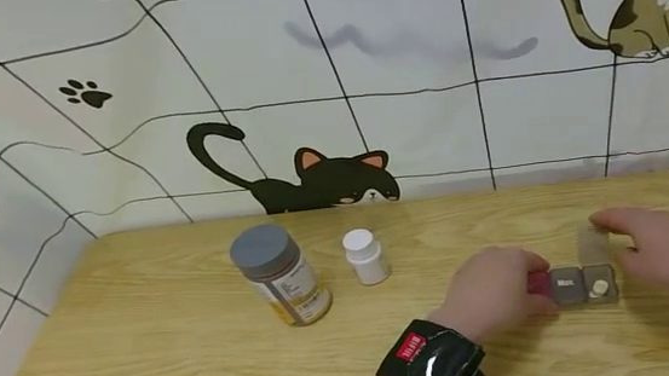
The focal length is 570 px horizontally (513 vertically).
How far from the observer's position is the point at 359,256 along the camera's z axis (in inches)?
21.15

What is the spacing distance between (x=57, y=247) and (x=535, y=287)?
0.52 meters

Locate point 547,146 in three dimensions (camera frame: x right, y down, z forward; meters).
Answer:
(0.210, -0.048, 0.552)

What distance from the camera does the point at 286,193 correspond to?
0.66 m

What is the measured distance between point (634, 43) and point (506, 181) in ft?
0.67

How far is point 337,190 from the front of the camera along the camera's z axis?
644 millimetres

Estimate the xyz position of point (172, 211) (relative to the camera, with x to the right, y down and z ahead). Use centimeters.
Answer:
(-18.3, 3.2, 72.6)

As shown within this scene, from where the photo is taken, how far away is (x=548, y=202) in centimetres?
57.0

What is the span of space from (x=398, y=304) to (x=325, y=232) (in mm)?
147

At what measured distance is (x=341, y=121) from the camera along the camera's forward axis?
567 mm

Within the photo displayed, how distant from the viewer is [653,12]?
16.83 inches

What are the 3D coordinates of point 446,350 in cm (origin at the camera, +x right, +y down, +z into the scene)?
(7.5, 12.4, 38.1)

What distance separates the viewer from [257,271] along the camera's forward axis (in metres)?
0.49

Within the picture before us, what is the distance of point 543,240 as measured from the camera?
20.99 inches

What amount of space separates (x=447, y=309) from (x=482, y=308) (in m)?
0.03

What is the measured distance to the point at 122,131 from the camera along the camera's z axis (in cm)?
57.7
